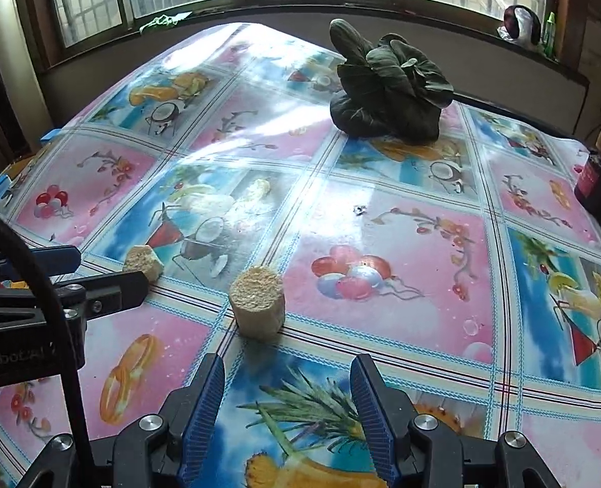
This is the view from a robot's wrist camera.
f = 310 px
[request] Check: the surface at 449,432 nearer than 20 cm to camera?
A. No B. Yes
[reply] B
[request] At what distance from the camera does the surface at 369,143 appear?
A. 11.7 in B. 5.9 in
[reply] A
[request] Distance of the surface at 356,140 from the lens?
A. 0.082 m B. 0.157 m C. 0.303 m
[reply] C
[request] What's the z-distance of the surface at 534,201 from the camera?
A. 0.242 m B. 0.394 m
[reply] A
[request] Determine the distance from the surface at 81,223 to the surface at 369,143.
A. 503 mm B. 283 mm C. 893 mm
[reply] B
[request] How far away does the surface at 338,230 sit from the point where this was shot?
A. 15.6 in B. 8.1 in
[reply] B
